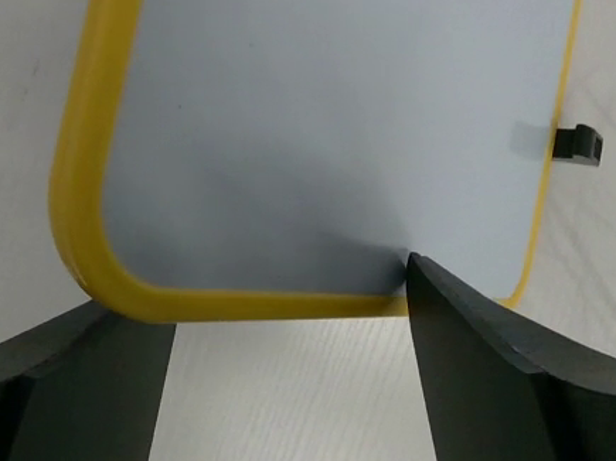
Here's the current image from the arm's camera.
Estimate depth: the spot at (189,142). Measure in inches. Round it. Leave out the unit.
4
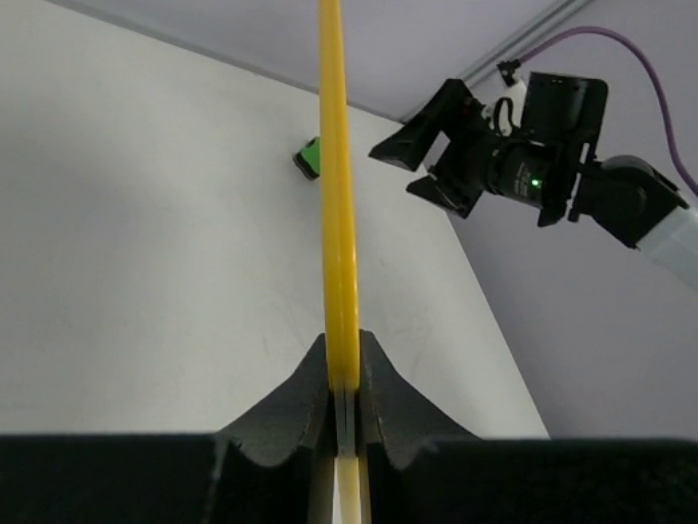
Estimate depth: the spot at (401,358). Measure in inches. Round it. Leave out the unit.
26
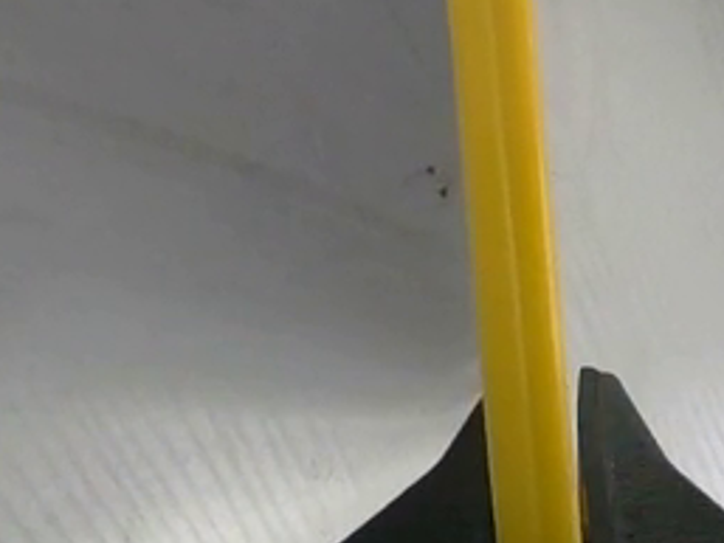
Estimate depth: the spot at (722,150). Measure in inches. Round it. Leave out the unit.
13
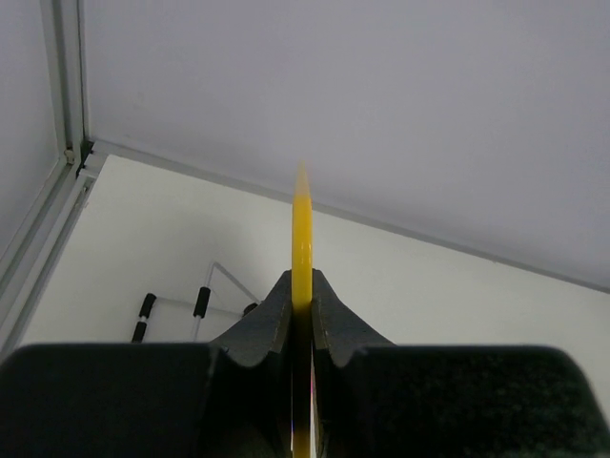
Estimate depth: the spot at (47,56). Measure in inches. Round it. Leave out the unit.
17
